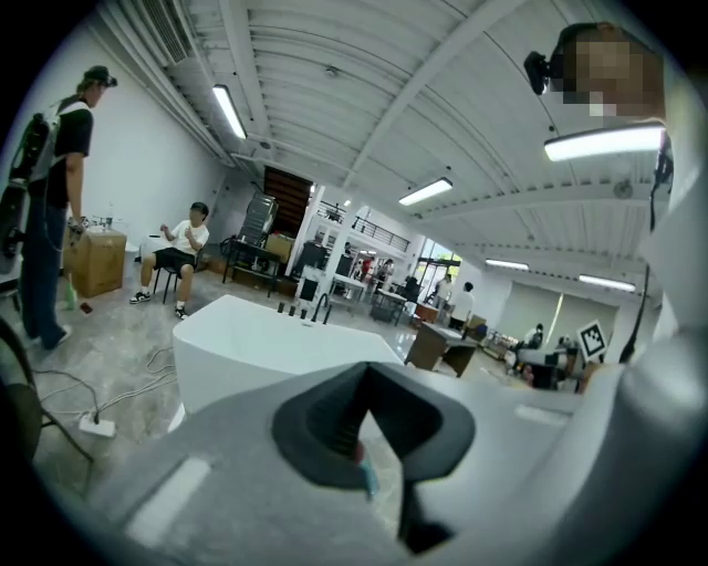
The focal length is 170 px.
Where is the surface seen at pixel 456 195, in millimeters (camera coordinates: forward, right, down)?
(2895, 1921, -1725)

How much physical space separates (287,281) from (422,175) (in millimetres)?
3845

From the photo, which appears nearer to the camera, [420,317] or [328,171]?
[328,171]

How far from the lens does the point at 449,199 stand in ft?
10.332

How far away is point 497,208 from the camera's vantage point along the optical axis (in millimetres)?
2324

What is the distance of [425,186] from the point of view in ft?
8.376

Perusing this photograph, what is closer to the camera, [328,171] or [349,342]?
[349,342]

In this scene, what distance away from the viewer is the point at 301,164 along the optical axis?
355.7 cm

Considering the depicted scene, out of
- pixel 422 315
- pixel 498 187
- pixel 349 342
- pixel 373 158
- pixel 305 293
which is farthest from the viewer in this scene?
pixel 422 315

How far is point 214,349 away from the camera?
0.707m

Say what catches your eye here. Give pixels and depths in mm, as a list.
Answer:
- bathtub (266, 349): 944 mm

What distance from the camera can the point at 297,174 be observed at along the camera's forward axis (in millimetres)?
3695

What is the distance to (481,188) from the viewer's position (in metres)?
2.345

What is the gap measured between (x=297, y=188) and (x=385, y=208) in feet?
8.900

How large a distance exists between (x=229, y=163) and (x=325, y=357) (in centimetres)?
566.9

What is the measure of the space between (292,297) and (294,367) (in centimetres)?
336.4

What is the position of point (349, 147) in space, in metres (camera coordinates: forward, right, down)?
(2.626, -0.225, -2.478)

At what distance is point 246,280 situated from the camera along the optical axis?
3627 mm
